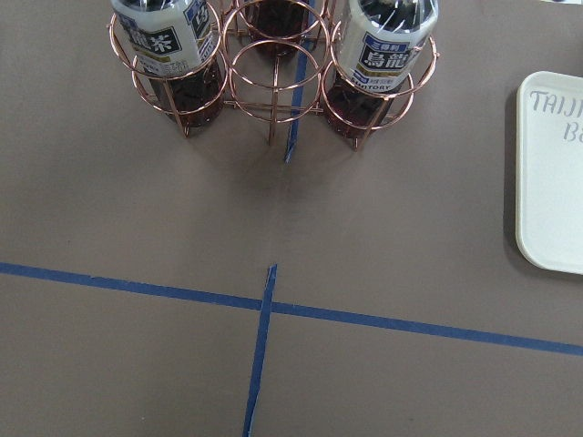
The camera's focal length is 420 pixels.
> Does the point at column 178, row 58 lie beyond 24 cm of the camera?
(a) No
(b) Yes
b
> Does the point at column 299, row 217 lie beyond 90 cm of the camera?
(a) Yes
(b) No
b
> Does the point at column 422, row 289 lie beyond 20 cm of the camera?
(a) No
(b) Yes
b
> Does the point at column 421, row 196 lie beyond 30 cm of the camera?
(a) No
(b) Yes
b
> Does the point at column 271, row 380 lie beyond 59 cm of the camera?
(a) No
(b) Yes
a
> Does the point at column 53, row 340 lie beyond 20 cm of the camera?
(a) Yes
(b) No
a
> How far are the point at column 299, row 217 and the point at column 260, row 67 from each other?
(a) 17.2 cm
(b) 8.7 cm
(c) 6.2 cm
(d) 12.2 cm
a
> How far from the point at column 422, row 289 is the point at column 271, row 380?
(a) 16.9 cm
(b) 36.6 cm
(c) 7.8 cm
a
